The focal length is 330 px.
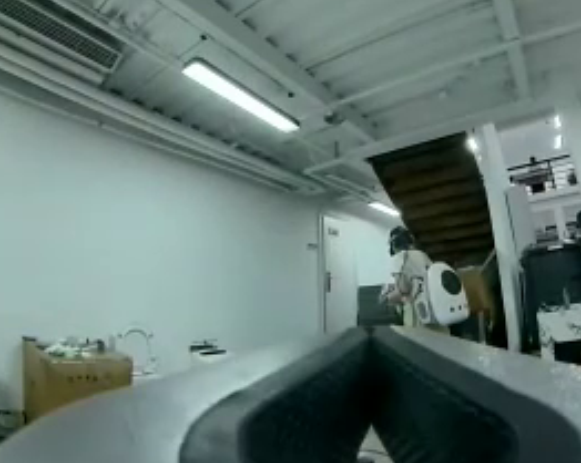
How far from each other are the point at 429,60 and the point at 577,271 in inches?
89.93

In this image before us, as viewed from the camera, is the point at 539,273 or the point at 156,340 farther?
the point at 156,340

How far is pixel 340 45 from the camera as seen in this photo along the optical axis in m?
2.32

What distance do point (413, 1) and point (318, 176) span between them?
2.79m

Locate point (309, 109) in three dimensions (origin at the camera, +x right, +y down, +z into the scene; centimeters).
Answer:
(16.4, -122.5, 323.5)

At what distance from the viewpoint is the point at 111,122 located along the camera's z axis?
118.08 inches

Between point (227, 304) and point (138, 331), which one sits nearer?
point (138, 331)

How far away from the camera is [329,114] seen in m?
2.80

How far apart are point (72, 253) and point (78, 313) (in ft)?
1.61

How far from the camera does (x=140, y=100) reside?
3.23m

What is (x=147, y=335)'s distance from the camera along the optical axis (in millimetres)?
2999

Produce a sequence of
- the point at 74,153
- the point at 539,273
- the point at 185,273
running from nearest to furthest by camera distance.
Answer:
the point at 539,273 → the point at 74,153 → the point at 185,273

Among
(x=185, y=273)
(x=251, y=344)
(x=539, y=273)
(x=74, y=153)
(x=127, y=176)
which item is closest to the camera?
(x=539, y=273)

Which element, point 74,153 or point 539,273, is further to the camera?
point 74,153

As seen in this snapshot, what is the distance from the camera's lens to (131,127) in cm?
313.7

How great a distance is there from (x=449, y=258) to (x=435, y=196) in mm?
1222

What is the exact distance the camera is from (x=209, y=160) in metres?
3.77

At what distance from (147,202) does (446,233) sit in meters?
3.90

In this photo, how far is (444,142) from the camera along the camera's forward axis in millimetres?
3591

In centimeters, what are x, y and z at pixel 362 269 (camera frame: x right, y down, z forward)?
(134.0, 73.9, 631.5)

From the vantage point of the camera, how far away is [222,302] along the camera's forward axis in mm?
3904

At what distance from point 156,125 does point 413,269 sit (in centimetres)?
254.4

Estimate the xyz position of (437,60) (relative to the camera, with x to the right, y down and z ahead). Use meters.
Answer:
(1.217, -1.431, 2.383)
